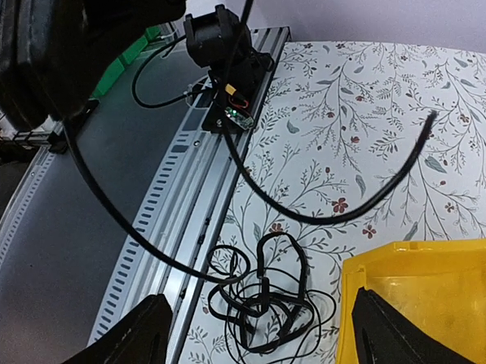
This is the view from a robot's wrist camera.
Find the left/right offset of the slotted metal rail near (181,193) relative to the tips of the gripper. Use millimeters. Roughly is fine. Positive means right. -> -102
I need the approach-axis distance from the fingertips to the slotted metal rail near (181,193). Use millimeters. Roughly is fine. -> 257
